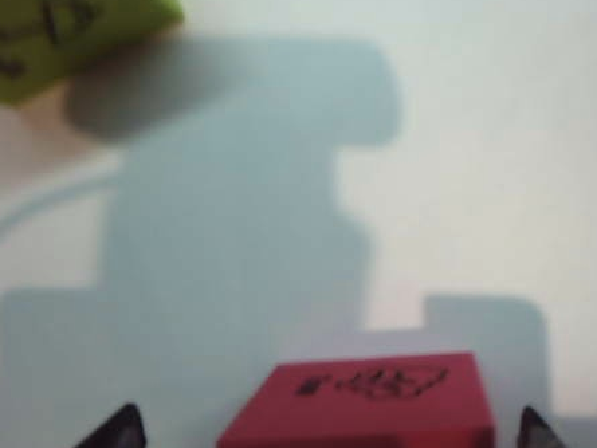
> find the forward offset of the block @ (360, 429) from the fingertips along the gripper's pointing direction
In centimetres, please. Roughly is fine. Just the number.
1
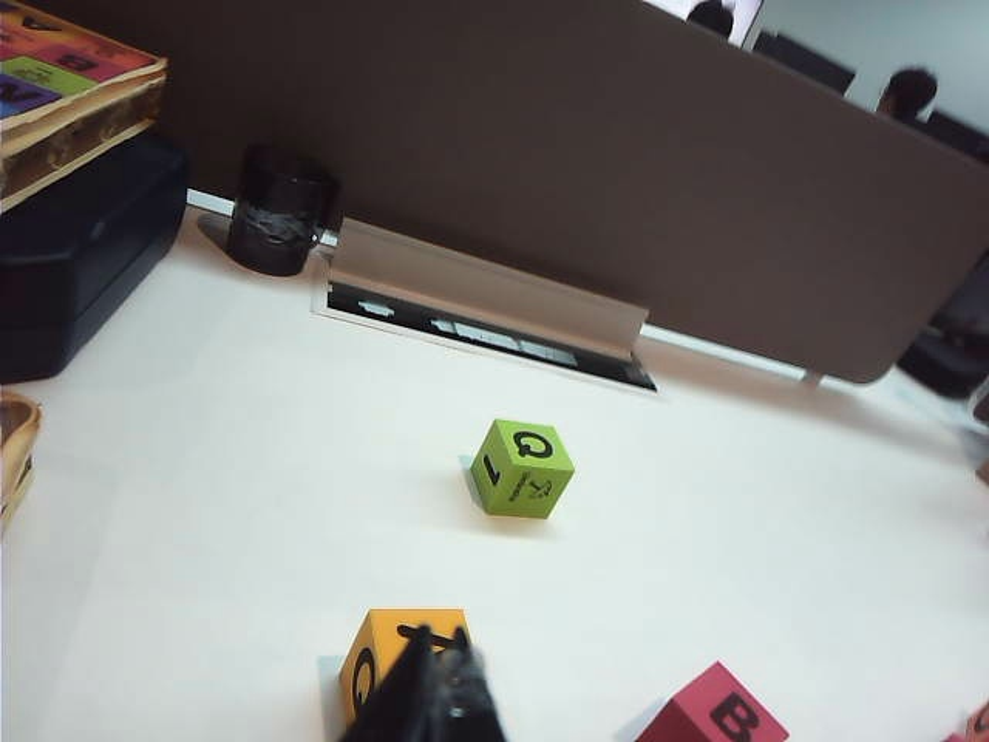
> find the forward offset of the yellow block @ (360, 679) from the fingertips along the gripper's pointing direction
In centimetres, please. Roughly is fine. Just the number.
15
